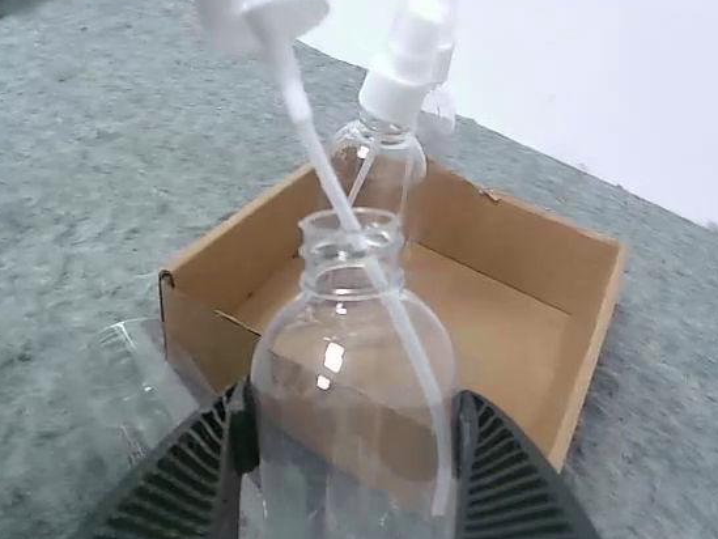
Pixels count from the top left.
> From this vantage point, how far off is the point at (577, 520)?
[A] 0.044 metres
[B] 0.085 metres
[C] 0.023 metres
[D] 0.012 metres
B
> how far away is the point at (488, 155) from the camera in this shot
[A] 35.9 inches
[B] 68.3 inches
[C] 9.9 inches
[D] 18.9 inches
D
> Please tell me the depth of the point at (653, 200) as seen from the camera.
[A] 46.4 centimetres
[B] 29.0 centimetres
A
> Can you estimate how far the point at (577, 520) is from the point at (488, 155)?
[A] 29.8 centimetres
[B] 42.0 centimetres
B
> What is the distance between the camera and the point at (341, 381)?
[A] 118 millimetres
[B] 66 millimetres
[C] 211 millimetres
A
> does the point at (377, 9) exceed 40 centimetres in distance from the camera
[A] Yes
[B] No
A
